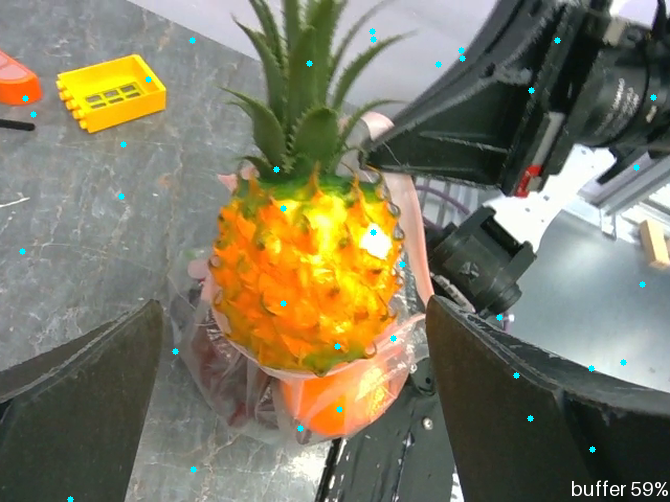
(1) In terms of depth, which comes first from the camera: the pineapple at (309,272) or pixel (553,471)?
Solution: pixel (553,471)
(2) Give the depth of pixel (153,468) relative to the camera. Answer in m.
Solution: 0.354 metres
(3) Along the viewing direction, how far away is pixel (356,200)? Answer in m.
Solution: 0.214 metres
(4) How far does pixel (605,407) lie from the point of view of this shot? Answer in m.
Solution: 0.067 metres
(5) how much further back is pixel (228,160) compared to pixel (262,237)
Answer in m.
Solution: 0.332 metres
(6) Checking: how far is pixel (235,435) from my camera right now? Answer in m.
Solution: 0.386 metres
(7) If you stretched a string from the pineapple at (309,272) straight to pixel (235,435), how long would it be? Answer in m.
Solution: 0.252 metres
